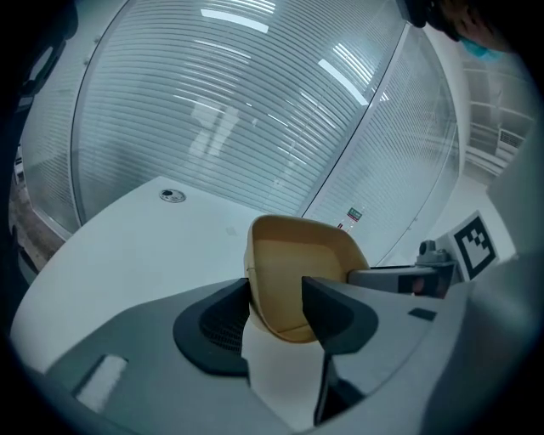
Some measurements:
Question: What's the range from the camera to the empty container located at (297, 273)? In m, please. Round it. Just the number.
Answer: 0.13

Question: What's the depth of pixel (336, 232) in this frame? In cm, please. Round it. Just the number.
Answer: 15

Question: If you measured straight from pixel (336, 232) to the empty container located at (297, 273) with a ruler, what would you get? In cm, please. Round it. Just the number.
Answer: 7

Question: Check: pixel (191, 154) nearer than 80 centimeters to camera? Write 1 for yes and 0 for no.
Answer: 1

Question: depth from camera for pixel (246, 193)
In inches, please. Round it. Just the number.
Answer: 17

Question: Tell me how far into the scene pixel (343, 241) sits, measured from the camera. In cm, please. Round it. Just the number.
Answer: 15

